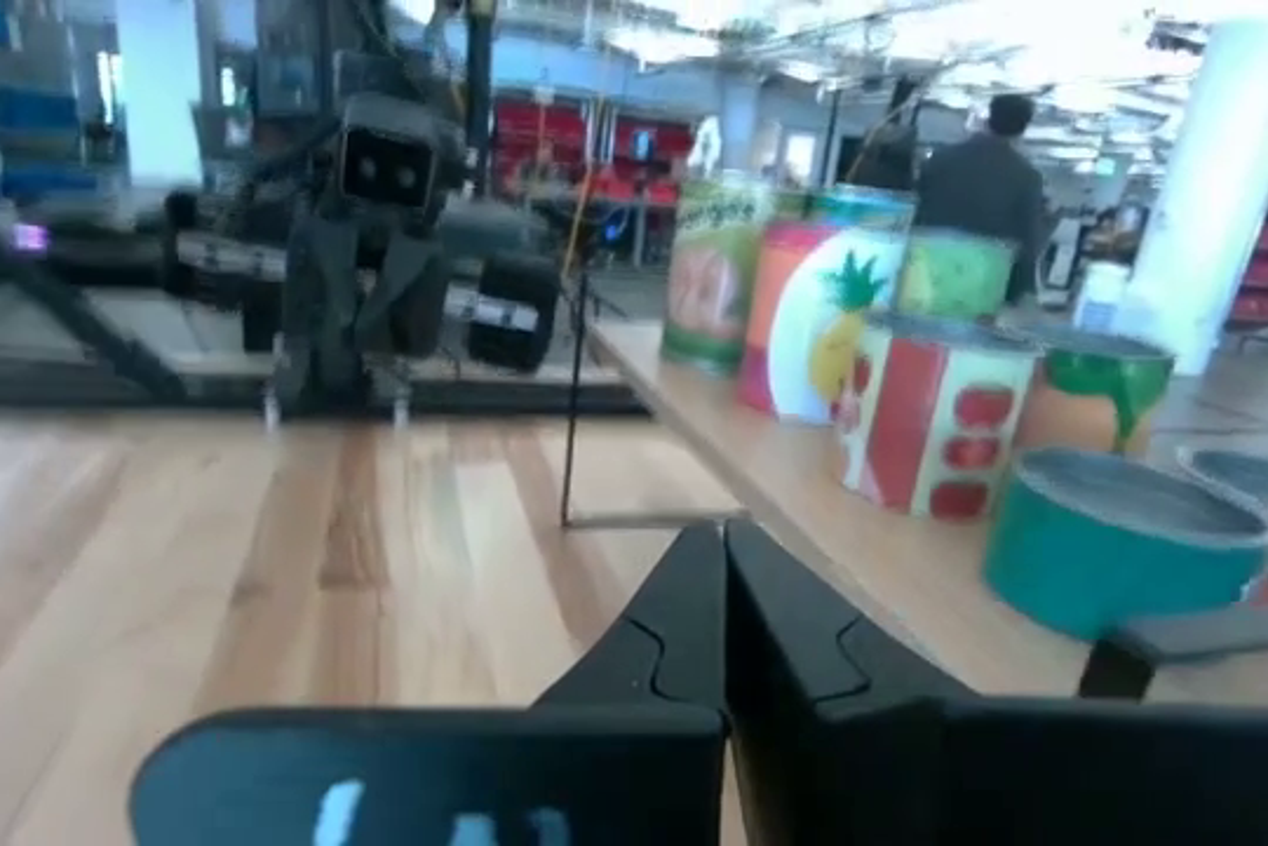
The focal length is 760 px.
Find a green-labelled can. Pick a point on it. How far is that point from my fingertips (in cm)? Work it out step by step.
Where the fingertips would meet: pixel (710, 554), depth ≈ 10.9 cm
Green-labelled can: pixel (726, 210), depth ≈ 38.7 cm
Ahead = object depth - fingertip depth = 38.7 - 10.9 = 27.8 cm
Right of the fingertips ≈ 3.5 cm
Down from the fingertips ≈ -12.9 cm
Total distance = √(ahead² + right² + down²) = √(27.8² + 3.5² + (-12.9)²) = 30.8 cm
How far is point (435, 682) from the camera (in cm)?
36.8
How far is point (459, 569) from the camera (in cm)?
46.8
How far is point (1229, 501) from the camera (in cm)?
19.8
